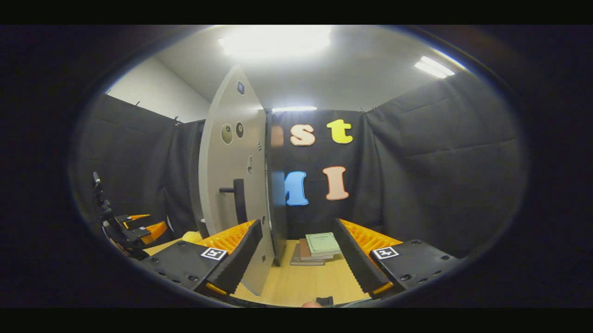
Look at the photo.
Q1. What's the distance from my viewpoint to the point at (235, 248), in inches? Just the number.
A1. 3.8

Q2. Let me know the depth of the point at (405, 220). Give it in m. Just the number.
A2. 0.683

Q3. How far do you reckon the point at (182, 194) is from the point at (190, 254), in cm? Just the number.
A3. 104.9

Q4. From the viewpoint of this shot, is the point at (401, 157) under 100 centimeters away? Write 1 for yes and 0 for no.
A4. 1

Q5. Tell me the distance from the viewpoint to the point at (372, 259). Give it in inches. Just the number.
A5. 2.9

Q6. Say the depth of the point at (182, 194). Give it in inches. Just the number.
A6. 33.8

